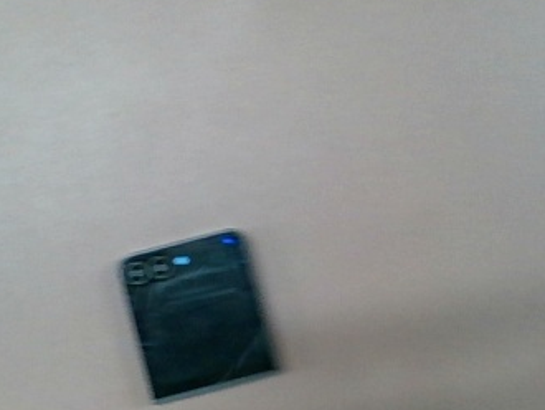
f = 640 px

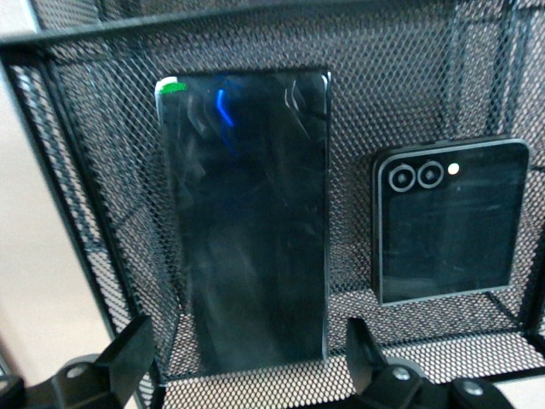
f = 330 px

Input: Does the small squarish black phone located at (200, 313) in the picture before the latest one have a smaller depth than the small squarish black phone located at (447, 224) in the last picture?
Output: no
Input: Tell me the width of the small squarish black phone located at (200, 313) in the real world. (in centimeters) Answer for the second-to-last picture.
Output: 7.2
